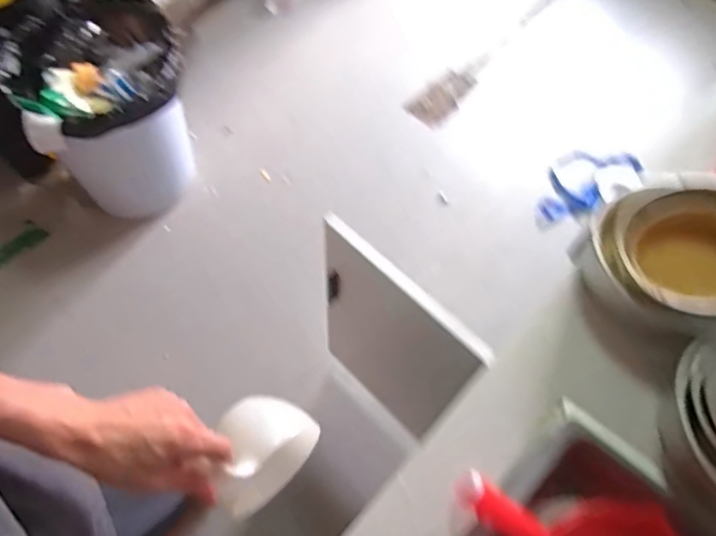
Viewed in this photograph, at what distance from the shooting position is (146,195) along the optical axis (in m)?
1.807

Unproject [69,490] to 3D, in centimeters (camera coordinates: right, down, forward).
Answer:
(-25.6, 19.7, 46.1)

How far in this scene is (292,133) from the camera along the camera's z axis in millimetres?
1962

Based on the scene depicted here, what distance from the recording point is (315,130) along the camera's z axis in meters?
1.971

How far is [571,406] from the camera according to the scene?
2.353ft

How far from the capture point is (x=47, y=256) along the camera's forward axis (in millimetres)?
1693

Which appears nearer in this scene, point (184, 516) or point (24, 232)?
point (184, 516)

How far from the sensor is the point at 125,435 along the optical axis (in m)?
0.414

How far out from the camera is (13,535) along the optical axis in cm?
35.6

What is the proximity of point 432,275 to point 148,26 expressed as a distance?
3.640 feet

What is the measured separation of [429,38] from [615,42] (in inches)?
27.95

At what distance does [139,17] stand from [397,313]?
110.9 centimetres

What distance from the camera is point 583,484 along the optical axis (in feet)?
2.290

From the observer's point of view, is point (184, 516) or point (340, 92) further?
point (340, 92)

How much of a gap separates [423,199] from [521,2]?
1041mm

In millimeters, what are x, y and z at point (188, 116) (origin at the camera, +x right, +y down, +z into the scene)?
(-612, -544, 1890)

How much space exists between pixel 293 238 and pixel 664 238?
126.3 centimetres

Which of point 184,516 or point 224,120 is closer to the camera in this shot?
point 184,516

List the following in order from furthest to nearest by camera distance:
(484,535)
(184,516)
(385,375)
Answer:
(385,375)
(184,516)
(484,535)

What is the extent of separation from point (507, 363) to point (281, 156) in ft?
4.524

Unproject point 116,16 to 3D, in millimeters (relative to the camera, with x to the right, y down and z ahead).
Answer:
(-671, -699, 1432)

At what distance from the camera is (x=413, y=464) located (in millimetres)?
678

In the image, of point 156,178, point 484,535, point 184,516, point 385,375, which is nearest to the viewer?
point 484,535
